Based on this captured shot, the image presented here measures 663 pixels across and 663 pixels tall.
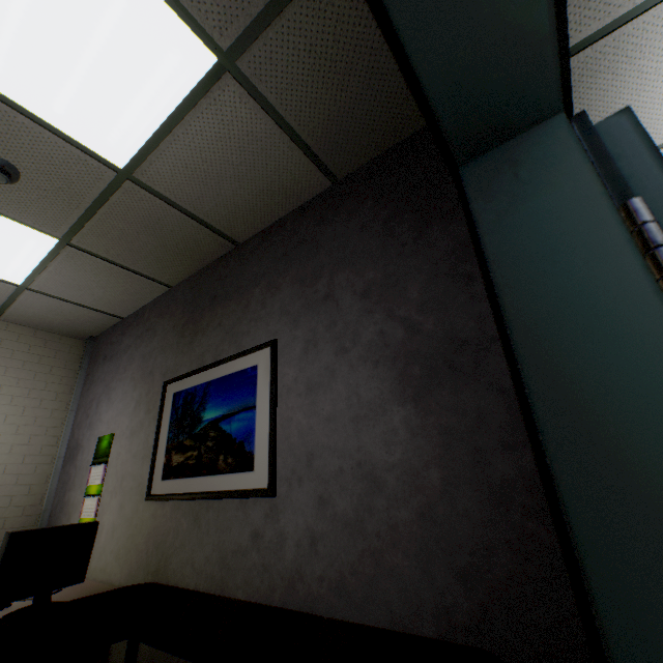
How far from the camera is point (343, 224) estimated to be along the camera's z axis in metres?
2.08

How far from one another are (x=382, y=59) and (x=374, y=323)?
1.28 m

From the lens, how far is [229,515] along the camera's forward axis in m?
1.90

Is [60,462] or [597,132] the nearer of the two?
[597,132]

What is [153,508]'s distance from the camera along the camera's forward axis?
92.8 inches

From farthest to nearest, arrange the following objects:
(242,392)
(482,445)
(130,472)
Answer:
1. (130,472)
2. (242,392)
3. (482,445)

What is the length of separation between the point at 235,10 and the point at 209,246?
1.62 meters

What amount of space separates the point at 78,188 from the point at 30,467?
10.4 feet

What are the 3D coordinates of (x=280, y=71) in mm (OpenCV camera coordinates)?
(-252, -1274, 1628)

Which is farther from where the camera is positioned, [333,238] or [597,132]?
[333,238]

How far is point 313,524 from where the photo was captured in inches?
61.6

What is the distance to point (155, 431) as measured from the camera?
2598mm

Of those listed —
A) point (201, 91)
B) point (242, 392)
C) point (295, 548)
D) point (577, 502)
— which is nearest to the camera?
point (577, 502)

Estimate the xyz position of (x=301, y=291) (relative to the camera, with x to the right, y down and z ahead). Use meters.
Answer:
(-0.19, -0.25, 2.12)

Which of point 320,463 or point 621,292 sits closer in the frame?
point 621,292

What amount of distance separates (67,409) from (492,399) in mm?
4676

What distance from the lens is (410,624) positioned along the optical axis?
1.21 m

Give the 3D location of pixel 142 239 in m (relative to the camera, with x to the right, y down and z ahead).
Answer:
(-1.51, -0.73, 2.65)

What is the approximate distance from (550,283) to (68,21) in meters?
2.11

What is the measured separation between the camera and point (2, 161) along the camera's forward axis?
6.40 ft

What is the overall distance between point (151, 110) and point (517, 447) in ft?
7.65

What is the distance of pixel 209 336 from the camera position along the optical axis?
261 centimetres

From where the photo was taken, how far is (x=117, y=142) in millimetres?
1905
